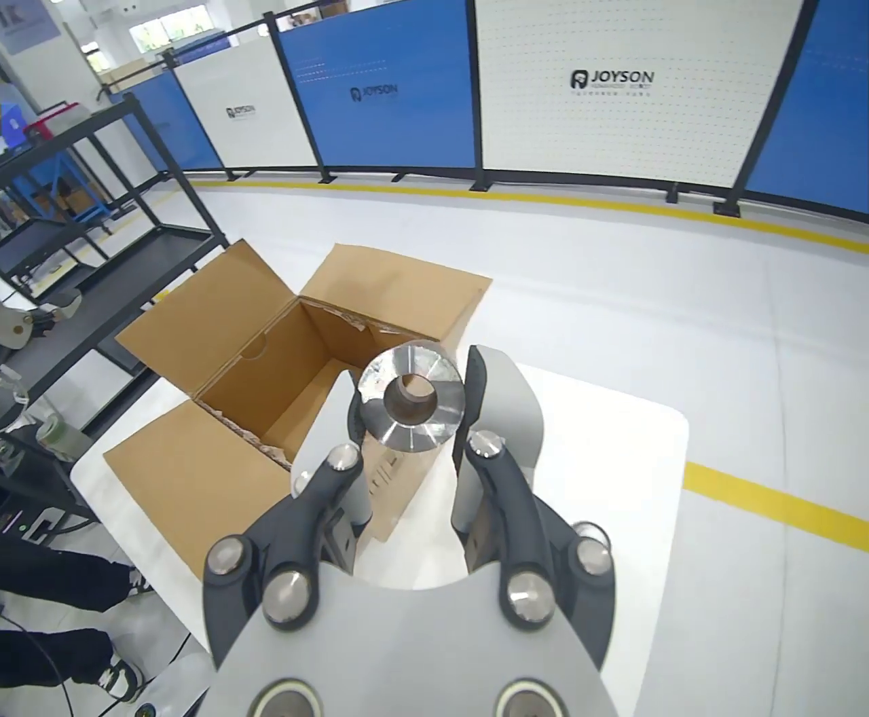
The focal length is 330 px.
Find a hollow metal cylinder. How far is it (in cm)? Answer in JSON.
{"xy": [390, 384], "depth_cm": 11.5}
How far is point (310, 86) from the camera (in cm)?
229.9
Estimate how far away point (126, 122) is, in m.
3.028
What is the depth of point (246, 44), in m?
2.215
